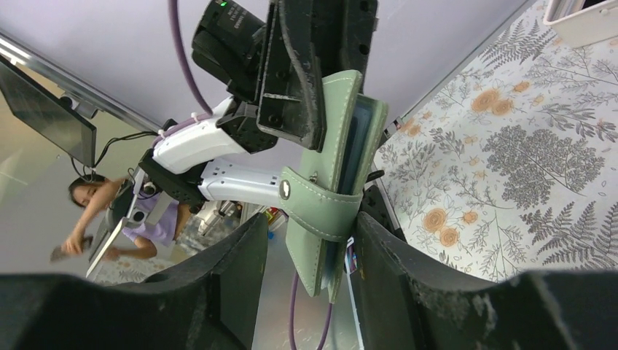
**in the picture how much farther away the spot at (272, 98) is than the spot at (407, 323)
I need it in cm. Number only.**
15.2

**Give the depth of the spot at (430, 157) relative to the camera. I need it in cm. Number only.**
54.9

**Which is at a greater distance from the camera, the spot at (228, 213) or the spot at (599, 87)?**
spot at (228, 213)

**Which sits closer to the camera, the spot at (243, 302) or the spot at (452, 236), in this frame?**
spot at (243, 302)

**Straight-line distance, the spot at (407, 323) to the spot at (452, 236)? I need it in cm. Number only.**
41.4

**How far from the spot at (243, 302) is the spot at (599, 87)? I need it in cm. Number only.**
48.9

